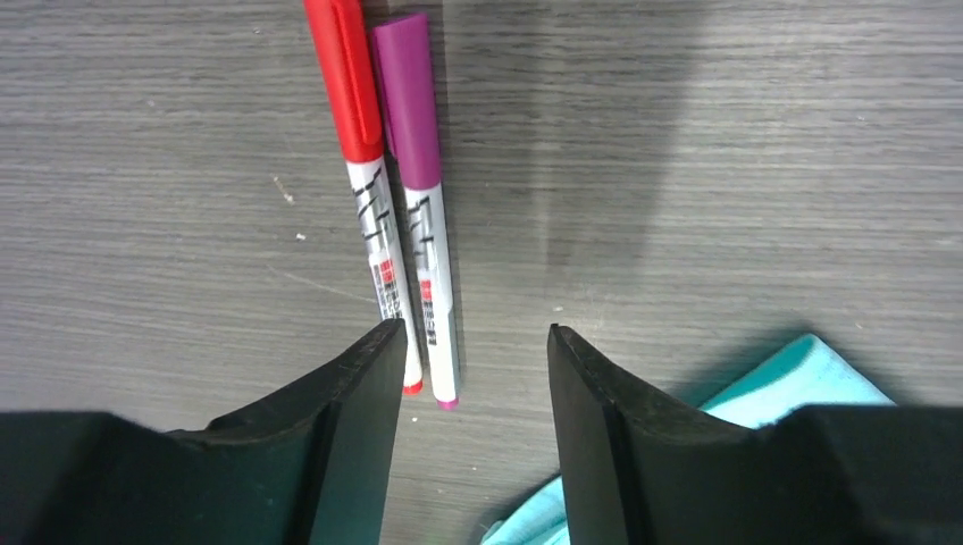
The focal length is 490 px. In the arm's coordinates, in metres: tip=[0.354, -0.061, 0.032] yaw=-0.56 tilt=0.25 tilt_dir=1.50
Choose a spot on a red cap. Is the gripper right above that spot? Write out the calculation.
Red cap: at (349, 91)
Going straight down, the gripper lands at: (480, 295)
Gap right in the image ≈ -0.028 m
Gap up in the image ≈ 0.070 m
Image right, in the arm's axes = (cos(yaw), sin(yaw)) = (cos(-0.56), sin(-0.56)) = (0.847, -0.531)
Image up, in the arm's axes = (-sin(yaw), cos(yaw)) = (0.531, 0.847)
Move = gap right * image right + gap up * image up = -0.028 * (0.847, -0.531) + 0.070 * (0.531, 0.847) = (0.013, 0.074) m
Target = tip + move = (0.354, -0.061) + (0.013, 0.074) = (0.367, 0.013) m
Length of the move = sqrt(0.013^2 + 0.074^2) = 0.075 m
Lined up (within 0.02 m)? 0.075 >= 0.02, so no
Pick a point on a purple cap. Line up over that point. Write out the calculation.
Purple cap: at (418, 186)
Going straight down, the gripper lands at: (480, 295)
Gap right in the image ≈ -0.014 m
Gap up in the image ≈ 0.045 m
Image right, in the arm's axes = (cos(yaw), sin(yaw)) = (cos(-0.56), sin(-0.56)) = (0.847, -0.531)
Image up, in the arm's axes = (-sin(yaw), cos(yaw)) = (0.531, 0.847)
Move = gap right * image right + gap up * image up = -0.014 * (0.847, -0.531) + 0.045 * (0.531, 0.847) = (0.012, 0.046) m
Target = tip + move = (0.354, -0.061) + (0.012, 0.046) = (0.366, -0.015) m
Length of the move = sqrt(0.012^2 + 0.046^2) = 0.048 m
Lined up before the move (within 0.02 m)? 0.048 >= 0.02, so no
